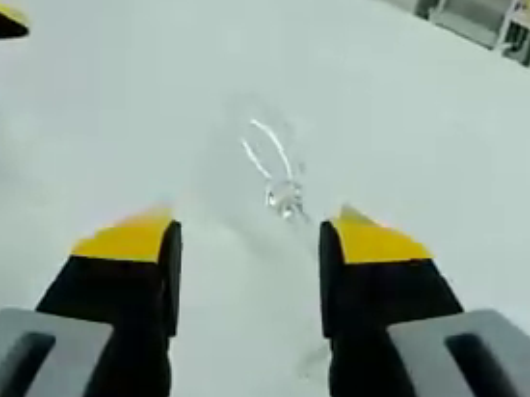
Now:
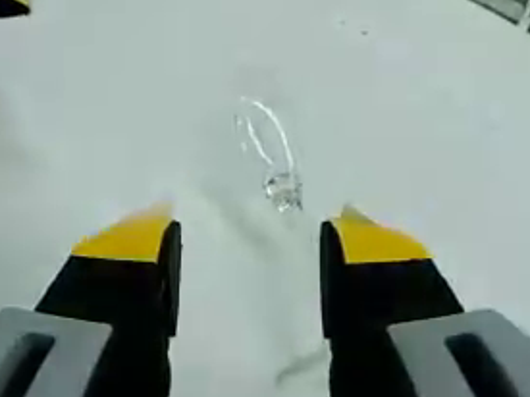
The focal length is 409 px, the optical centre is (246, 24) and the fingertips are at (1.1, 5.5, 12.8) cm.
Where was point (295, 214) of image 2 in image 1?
[298, 220]
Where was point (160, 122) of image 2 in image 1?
[157, 140]
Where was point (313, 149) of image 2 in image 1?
[311, 162]
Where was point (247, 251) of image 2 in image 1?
[250, 257]
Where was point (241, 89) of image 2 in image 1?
[234, 111]
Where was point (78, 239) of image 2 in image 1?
[76, 241]
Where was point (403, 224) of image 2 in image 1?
[402, 225]
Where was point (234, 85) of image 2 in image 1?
[226, 107]
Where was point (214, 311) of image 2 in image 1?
[217, 313]
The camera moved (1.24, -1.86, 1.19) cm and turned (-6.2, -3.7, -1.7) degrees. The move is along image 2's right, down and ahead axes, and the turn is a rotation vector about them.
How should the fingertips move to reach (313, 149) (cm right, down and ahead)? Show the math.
Match in image 1: (311, 162)
Lens distortion: too large to triangulate
Depth ≈ 29.7 cm
Right of the camera ≈ 5.1 cm
Down from the camera ≈ 9.4 cm
From the fingertips = (right, down, depth) - fingertips = (5.1, 9.4, 29.7) - (1.1, 5.5, 12.8) = (4.0, 3.9, 16.9) cm
Is that point where the fingertips would close? no
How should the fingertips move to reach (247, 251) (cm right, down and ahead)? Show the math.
Match in image 1: (250, 257)
Lens distortion: large, but it mostly cancels out here
Corrected for the turn = (250, 257) rotated by (6.2, 3.7, 1.7) degrees = (270, 202)
Shift in y = 202 - 251 = -49 px
Pixels from centre = 202 - 24 = 178 px
Depth = (focal length · move down - pixels from centre · move ahead) / shift = (409 · (-1.86) - 178 · 1.19) / (-49) = (-760.74 - 211.82) / (-49) = -972.56 / (-49) = 19.8 cm
Right of the camera ≈ 0.1 cm
Down from the camera ≈ 12.3 cm
From the fingertips = (right, down, depth) - fingertips = (0.1, 12.3, 19.8) - (1.1, 5.5, 12.8) = (-1.0, 6.8, 7.0) cm
Is that point where the fingertips would close? no
